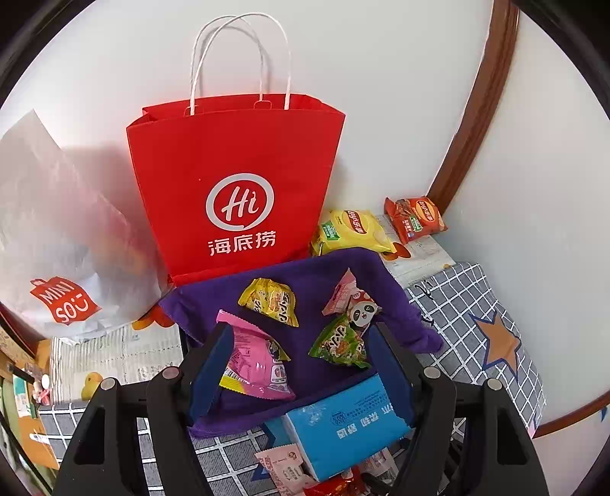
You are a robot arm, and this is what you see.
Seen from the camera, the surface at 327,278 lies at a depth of 15.7 in.
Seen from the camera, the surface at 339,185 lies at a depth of 17.9 in.
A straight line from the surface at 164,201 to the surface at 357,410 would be 12.1 in long.
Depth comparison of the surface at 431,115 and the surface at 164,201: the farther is the surface at 431,115.
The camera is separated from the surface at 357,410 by 8.3 in.
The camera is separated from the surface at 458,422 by 9.4 in.
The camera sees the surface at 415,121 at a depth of 15.3 in.
